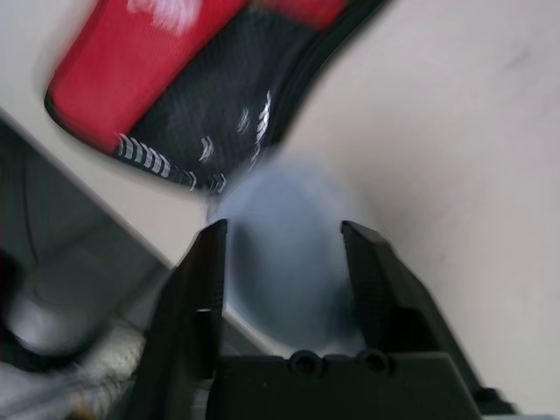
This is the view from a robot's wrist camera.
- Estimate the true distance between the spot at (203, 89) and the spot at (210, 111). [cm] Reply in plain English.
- Approximately 1.4cm.
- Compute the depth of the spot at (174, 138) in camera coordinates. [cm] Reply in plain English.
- The depth is 23.0cm.
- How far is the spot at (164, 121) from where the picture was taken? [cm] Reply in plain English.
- The spot at (164, 121) sits about 22.7cm away.
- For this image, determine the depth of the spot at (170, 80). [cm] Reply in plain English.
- Maybe 21.8cm.
